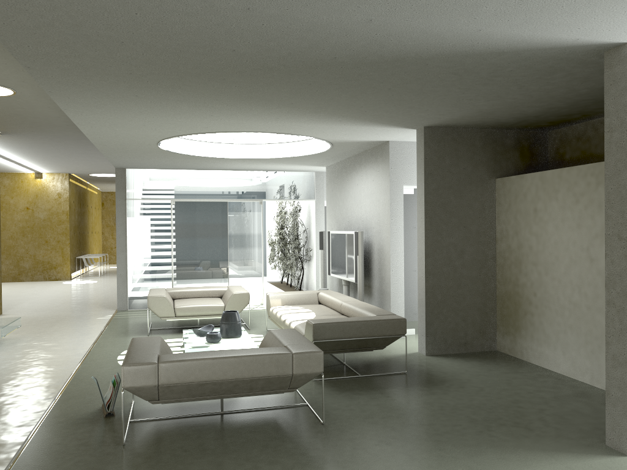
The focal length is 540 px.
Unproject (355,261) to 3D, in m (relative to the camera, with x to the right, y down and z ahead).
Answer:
(0.63, 0.39, 8.11)

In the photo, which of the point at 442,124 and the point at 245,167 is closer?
the point at 442,124

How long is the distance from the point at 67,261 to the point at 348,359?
43.0 feet

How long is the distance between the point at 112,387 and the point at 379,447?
7.32ft

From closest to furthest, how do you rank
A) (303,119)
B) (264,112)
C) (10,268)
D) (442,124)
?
(264,112)
(303,119)
(442,124)
(10,268)

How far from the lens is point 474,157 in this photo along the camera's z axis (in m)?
6.54

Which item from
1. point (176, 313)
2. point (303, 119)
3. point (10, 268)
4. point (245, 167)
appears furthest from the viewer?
point (10, 268)

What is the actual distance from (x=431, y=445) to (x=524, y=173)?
4112 mm

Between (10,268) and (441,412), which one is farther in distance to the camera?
(10,268)

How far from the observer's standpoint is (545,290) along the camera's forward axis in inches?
227

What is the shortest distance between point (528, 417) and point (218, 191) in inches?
304

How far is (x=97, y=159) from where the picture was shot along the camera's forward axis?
13545 mm

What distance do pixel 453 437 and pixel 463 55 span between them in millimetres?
2703

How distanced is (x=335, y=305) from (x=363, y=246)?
102 centimetres

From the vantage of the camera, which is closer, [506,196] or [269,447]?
[269,447]

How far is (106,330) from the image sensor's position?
827cm

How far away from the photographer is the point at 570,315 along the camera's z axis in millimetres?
5394

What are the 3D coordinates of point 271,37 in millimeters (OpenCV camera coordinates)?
(-260, -1224, 3365)

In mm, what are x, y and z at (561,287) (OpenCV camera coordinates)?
(2521, 533, 5527)

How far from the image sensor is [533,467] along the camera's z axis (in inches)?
134

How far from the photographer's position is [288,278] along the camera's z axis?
12688 mm

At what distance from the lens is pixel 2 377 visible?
5653 millimetres

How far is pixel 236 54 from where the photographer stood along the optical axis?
369 centimetres
